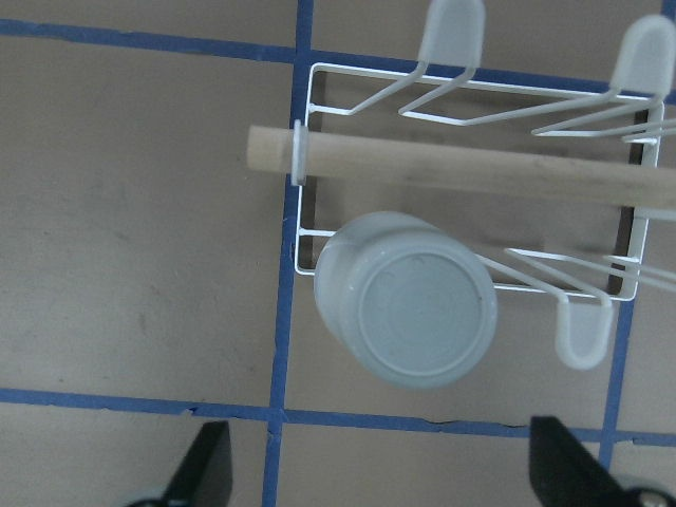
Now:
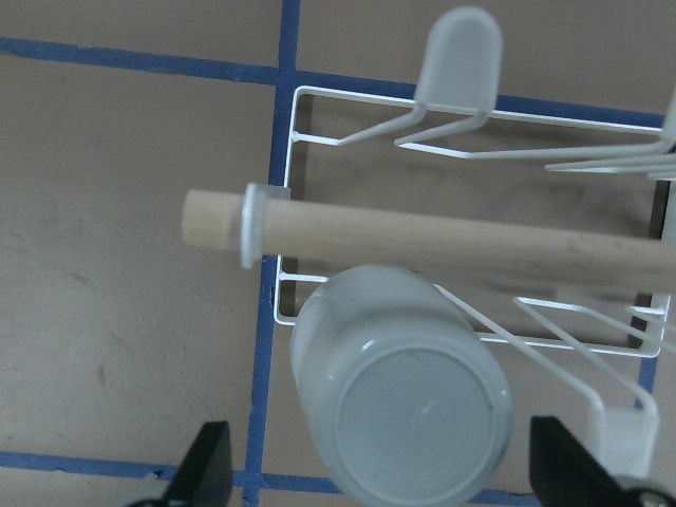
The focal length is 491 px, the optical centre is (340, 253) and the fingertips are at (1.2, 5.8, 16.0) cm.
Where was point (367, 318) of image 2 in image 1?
[381, 236]
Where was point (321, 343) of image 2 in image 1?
[345, 259]
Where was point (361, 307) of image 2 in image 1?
[376, 230]
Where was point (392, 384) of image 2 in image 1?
[402, 281]
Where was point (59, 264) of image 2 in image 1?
[104, 225]
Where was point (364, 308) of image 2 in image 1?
[379, 231]
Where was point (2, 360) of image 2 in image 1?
[55, 311]
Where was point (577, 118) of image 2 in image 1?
[556, 88]
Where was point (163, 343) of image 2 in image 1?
[196, 294]
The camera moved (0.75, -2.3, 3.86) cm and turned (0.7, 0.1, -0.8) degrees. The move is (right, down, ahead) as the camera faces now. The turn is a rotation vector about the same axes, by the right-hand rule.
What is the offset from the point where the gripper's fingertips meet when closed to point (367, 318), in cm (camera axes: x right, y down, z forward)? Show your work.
In image 1: (381, 236)
Lens distortion: small
Without the rotation = (381, 236) rotated by (-0.7, -0.1, 0.8) degrees = (380, 243)
Shift in y = 243 - 318 = -75 px
Pixels from centre = 243 - 253 = -10 px
Depth = (focal length * move down - pixels from centre * move ahead) / shift = (491 * (-2.3) - (-10) * 3.86) / (-75) = (-1129.3 - (-38.6)) / (-75) = -1090.7 / (-75) = 14.5 cm
Right of the camera = (x - centre x) * depth / focal length = (367 - 340) * 14.5 / 491 = 0.8 cm
Down from the camera = (y - centre y) * depth / focal length = (318 - 253) * 14.5 / 491 = 1.9 cm
From the fingertips = (right, down, depth) - fingertips = (0.8, 1.9, 14.5) - (1.2, 5.8, 16.0) = (-0.4, -3.9, -1.5) cm
If I closed now, would that point be between the fingertips? no
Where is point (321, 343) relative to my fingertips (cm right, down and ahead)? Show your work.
In image 1: (345, 259)
Lens distortion: small
Without the rotation = (345, 259) rotated by (-0.7, -0.1, 0.8) degrees = (344, 265)
Shift in y = 265 - 343 = -78 px
Pixels from centre = 265 - 253 = 12 px
Depth = (focal length * move down - pixels from centre * move ahead) / shift = (491 * (-2.3) - 12 * 3.86) / (-78) = (-1129.3 - 46.32) / (-78) = -1175.62 / (-78) = 15.1 cm
Right of the camera = (x - centre x) * depth / focal length = (321 - 340) * 15.1 / 491 = -0.6 cm
Down from the camera = (y - centre y) * depth / focal length = (343 - 253) * 15.1 / 491 = 2.8 cm
From the fingertips = (right, down, depth) - fingertips = (-0.6, 2.8, 15.1) - (1.2, 5.8, 16.0) = (-1.8, -3.0, -0.9) cm
If I closed now, would that point be between the fingertips? no
